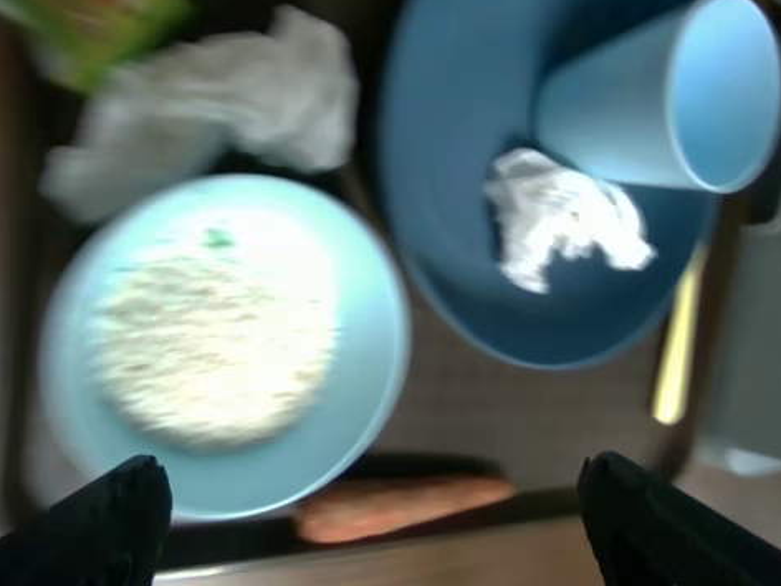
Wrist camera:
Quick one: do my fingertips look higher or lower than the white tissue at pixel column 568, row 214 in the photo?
Lower.
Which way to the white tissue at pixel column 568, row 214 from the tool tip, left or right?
Right.
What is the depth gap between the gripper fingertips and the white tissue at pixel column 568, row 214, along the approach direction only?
6.8 inches.
